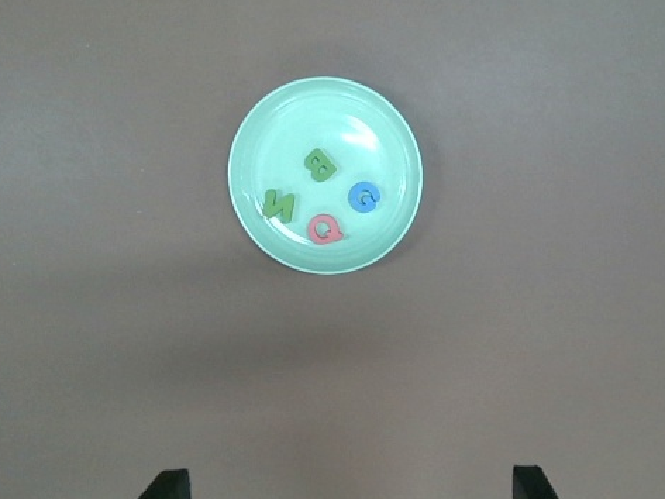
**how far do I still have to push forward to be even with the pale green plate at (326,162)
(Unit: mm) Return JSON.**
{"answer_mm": 423}

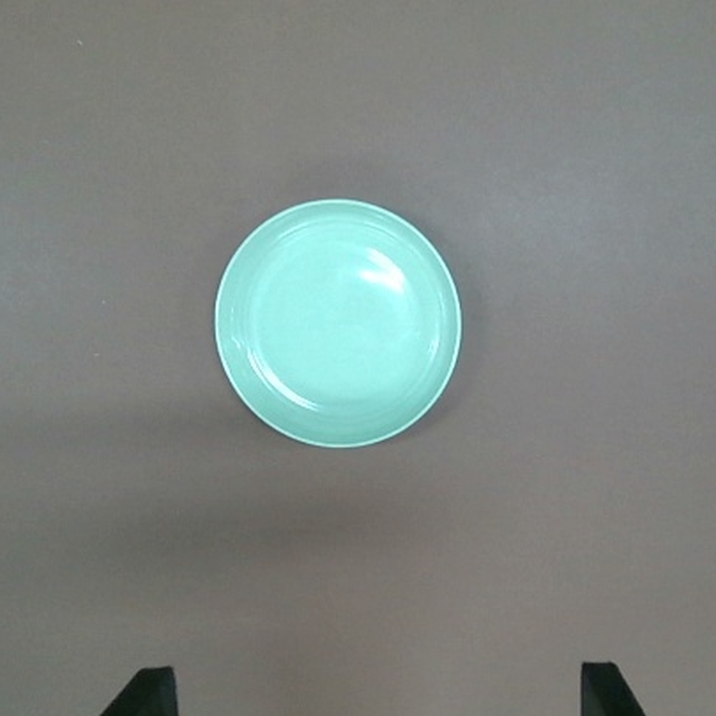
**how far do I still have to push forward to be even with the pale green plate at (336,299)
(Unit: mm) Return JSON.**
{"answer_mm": 418}

